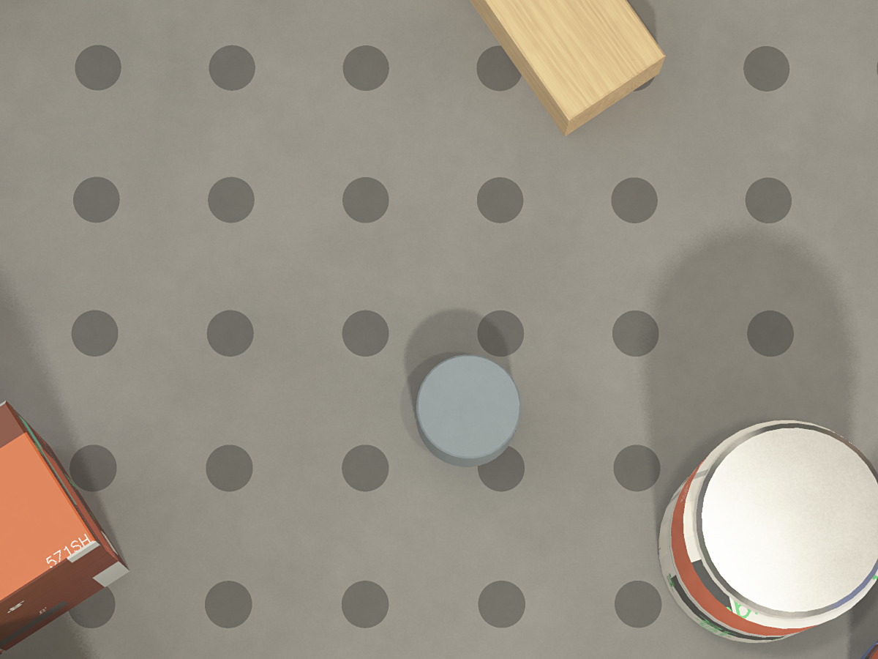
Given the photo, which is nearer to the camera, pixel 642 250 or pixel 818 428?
pixel 818 428

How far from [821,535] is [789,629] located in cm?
4.4

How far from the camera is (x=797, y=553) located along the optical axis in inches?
48.98

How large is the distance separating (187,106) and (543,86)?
0.148 meters

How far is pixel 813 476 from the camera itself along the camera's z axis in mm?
1248

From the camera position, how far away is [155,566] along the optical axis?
138.3 cm

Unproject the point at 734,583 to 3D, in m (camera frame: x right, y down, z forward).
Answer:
(0.107, 0.092, 1.242)

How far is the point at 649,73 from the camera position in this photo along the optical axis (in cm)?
139.5

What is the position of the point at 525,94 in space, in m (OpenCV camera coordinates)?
(0.036, -0.096, 1.411)

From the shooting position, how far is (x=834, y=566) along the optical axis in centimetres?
124.4

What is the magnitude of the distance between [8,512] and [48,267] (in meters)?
0.198

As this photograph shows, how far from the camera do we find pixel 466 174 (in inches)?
55.36

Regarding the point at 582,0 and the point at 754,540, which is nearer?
the point at 754,540

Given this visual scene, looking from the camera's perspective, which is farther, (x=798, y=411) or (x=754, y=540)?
(x=798, y=411)

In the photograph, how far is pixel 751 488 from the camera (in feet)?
4.091

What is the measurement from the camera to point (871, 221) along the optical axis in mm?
1406

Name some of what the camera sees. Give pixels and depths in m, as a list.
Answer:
- jar (773, 532): 1.245 m

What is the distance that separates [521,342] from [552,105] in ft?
0.318
